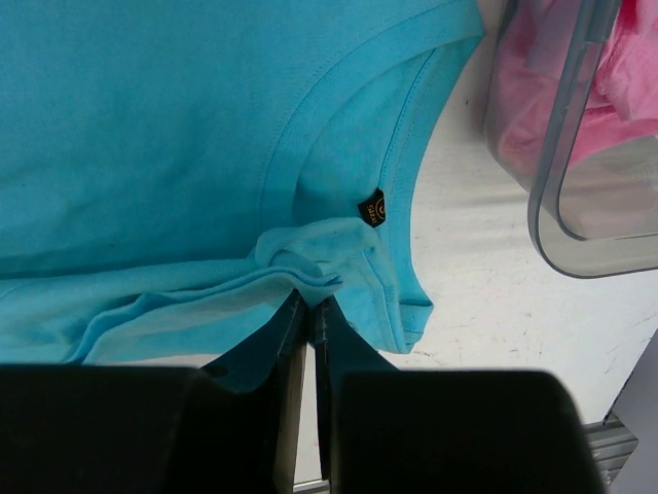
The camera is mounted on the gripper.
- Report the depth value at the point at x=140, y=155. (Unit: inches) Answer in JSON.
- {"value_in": 7.4}
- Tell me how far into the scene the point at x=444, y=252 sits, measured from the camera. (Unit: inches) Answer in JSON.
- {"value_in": 10.2}
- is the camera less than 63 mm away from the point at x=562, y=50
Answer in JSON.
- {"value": false}
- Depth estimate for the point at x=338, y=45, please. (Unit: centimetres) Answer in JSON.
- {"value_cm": 18.3}
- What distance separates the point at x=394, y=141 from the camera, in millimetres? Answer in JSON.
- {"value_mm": 212}
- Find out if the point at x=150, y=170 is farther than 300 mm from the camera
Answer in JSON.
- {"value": false}
